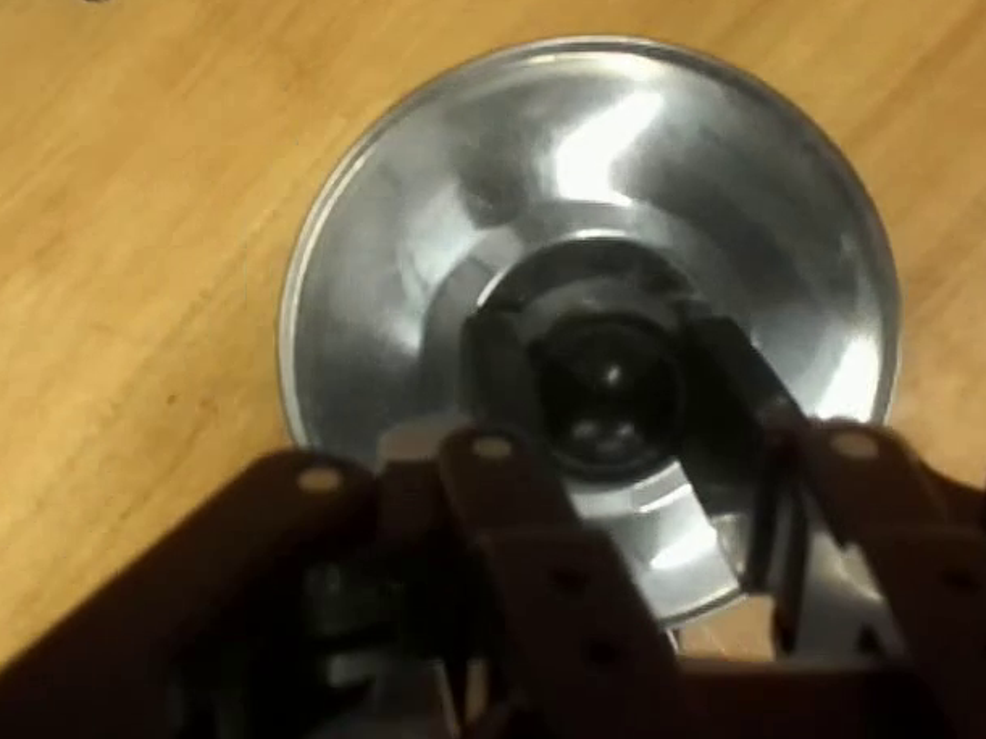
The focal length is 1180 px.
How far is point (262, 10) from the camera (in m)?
0.294
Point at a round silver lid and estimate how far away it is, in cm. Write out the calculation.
Position in the image: (605, 142)
Endpoints: (291, 264), (876, 216)
Size in the image = √((876 - 291)² + (264 - 216)²) = 587 px
Actual size ≈ 8.9 cm
Distance = focal length × actual size / size in the image = 1180 × 8.9 / 587 = 17.9 cm
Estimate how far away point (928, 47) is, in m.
0.338
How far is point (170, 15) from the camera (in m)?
0.290
